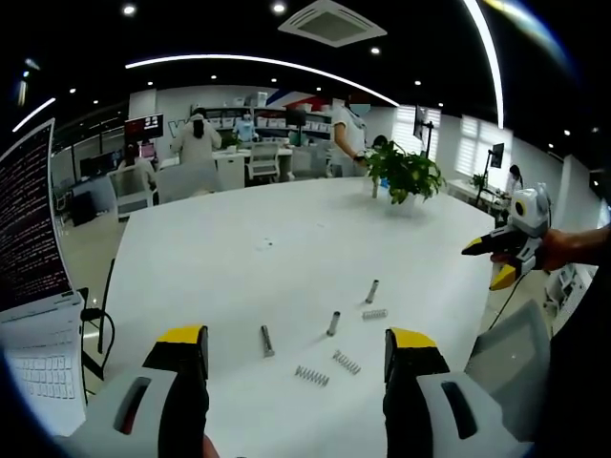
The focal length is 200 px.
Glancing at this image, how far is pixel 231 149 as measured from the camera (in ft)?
10.335

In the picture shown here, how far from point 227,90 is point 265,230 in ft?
19.115

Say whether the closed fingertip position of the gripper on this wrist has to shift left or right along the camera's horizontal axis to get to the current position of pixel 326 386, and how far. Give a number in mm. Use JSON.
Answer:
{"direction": "right", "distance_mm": 35}

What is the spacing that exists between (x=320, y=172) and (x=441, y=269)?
114.71 inches

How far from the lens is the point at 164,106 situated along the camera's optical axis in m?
3.648

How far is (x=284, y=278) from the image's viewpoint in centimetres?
46.2

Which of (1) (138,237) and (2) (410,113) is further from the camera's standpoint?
(2) (410,113)

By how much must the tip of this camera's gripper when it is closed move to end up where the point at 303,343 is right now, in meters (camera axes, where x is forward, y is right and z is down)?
(0.199, 0.001, 0.122)

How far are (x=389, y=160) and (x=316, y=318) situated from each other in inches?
28.56

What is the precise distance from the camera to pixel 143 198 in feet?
5.239

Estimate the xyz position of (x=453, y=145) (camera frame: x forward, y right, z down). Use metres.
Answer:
(3.833, 4.126, -2.495)

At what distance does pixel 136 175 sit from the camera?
1462 mm

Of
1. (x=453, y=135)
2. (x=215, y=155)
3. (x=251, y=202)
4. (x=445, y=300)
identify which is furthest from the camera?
(x=453, y=135)

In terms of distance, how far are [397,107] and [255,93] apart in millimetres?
4289

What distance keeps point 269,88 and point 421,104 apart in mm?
4623

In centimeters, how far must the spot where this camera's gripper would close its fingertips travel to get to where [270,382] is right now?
20.9

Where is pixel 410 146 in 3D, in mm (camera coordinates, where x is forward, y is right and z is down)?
(4704, 3146, -2616)

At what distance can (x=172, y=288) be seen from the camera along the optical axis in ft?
1.275

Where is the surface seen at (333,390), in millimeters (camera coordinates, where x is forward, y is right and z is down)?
(235, 49, 228)

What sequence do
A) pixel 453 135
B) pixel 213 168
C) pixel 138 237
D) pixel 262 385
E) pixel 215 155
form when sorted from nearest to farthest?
pixel 262 385, pixel 138 237, pixel 213 168, pixel 215 155, pixel 453 135

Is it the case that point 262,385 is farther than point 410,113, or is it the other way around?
point 410,113

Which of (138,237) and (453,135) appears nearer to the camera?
(138,237)

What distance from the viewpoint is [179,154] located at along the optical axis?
6.690 feet

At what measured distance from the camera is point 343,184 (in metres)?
1.298

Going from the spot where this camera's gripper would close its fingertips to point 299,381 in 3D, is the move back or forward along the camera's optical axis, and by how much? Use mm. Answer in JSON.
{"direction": "forward", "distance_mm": 134}

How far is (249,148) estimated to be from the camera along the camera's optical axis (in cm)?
336.3

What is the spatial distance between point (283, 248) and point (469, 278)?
1.991ft
